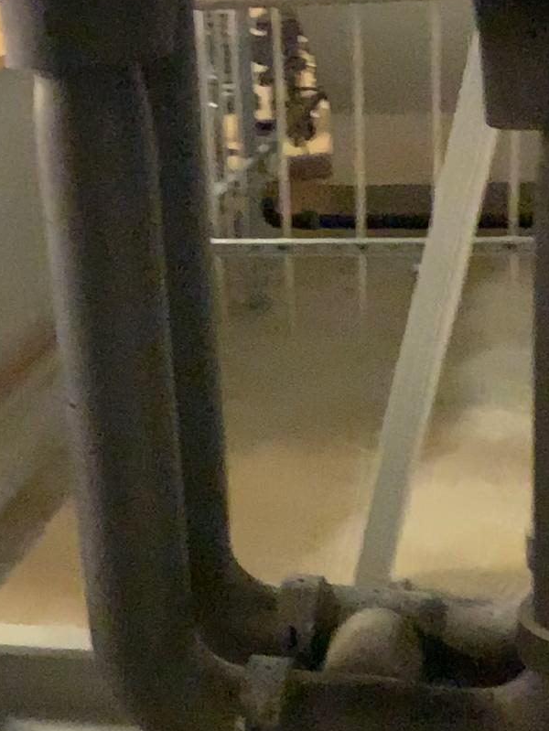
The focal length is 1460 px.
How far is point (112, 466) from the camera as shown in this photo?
6.35 ft

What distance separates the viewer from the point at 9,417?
160 inches

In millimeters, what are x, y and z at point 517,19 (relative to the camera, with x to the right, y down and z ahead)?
(277, -394, 1686)

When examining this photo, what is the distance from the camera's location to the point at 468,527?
11.6ft

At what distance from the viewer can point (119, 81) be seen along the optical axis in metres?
1.83

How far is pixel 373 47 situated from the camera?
3.84 metres

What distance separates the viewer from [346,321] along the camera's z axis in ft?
15.8

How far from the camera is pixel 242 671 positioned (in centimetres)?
219

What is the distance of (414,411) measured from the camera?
3074mm

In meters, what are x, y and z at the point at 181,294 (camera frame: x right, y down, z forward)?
(-0.13, -0.10, 2.07)

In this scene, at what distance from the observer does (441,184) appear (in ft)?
9.03

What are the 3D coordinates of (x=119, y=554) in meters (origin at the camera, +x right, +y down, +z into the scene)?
(-0.21, 0.26, 1.97)
